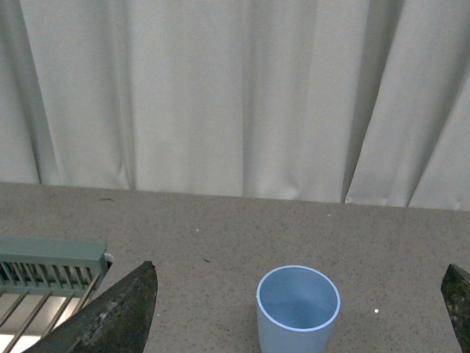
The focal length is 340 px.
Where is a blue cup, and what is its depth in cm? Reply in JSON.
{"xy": [297, 298], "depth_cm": 37.8}
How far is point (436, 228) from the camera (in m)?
0.617
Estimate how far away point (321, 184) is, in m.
0.646
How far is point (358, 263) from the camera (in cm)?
52.7
